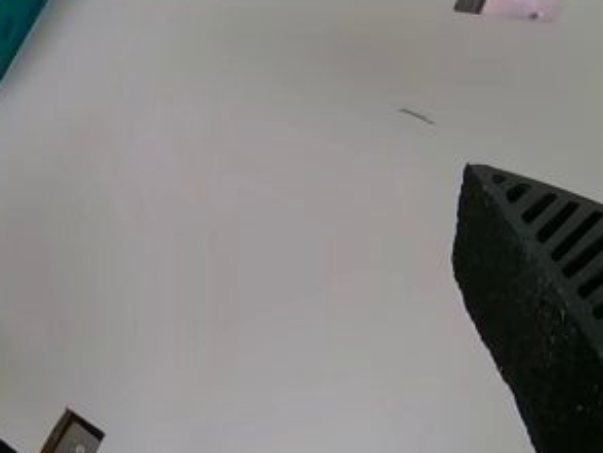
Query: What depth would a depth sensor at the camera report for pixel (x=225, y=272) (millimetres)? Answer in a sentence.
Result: The depth of pixel (x=225, y=272) is 486mm.
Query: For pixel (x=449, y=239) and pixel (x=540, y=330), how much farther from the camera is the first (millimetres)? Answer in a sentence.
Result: Along the optical axis, pixel (x=449, y=239) is offset behind pixel (x=540, y=330) by 336mm.
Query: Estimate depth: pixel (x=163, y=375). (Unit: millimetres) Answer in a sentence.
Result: Pixel (x=163, y=375) sits 479mm from the camera.
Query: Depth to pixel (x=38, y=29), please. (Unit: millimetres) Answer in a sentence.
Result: Pixel (x=38, y=29) appears at a camera distance of 667mm.
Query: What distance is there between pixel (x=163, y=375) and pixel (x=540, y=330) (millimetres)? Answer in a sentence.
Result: Measured in 3D, the distance from pixel (x=163, y=375) to pixel (x=540, y=330) is 406mm.
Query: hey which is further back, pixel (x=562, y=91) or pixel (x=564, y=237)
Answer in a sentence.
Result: Seen from the camera, of pixel (x=562, y=91) and pixel (x=564, y=237) the further one is pixel (x=562, y=91).
